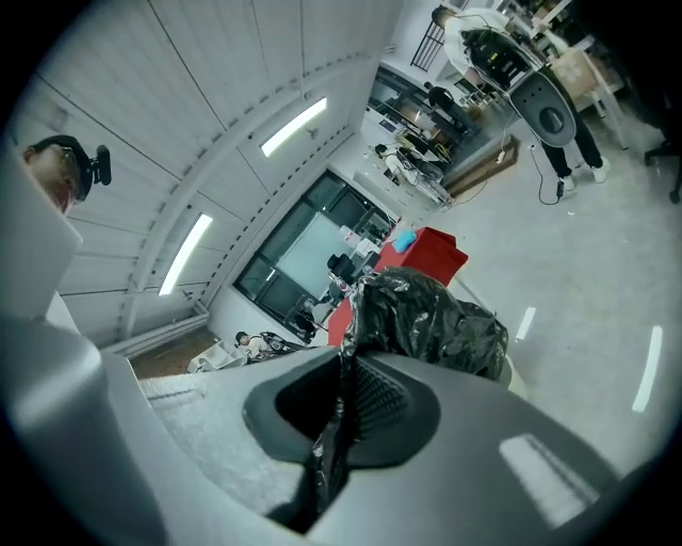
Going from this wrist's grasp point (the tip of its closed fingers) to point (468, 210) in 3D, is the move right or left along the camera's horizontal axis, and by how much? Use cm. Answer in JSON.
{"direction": "right", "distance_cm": 185.3}

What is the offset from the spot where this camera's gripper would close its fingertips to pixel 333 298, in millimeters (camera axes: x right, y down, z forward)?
(-213, 565, 3263)

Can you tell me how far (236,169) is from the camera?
1.831 meters

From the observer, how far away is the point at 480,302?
810 mm

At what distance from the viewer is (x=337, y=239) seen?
3797 millimetres

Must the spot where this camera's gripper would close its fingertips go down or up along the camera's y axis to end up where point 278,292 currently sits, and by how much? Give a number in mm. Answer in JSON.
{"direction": "down", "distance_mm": 512}

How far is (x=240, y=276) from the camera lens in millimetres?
3573

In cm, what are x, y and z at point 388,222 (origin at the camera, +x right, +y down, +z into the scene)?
(115.6, -119.8, 396.5)

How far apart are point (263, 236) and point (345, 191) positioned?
229.4 centimetres

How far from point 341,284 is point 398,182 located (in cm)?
309.7

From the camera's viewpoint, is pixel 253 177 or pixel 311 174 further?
pixel 311 174

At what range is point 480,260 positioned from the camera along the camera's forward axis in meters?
1.256

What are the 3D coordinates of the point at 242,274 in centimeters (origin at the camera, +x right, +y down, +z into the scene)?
(-248.2, 13.9, 357.9)

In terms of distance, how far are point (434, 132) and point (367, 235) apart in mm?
3901

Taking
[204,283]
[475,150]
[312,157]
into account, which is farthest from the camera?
[312,157]

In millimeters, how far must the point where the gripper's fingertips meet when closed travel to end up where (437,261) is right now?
786

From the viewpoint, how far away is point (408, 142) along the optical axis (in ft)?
10.940

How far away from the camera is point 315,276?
3723 millimetres

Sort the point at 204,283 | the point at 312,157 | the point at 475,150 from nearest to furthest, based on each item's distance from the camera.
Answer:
the point at 475,150, the point at 204,283, the point at 312,157

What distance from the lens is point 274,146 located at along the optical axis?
1698 millimetres

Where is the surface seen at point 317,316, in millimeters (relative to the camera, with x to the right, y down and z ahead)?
(-545, 978, 3228)

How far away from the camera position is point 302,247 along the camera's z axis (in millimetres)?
3723

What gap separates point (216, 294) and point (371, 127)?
5.940 m

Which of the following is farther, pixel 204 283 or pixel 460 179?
pixel 204 283

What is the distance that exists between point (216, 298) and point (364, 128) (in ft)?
19.096

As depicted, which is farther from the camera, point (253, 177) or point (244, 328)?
point (244, 328)

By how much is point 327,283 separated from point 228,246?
2.340 meters
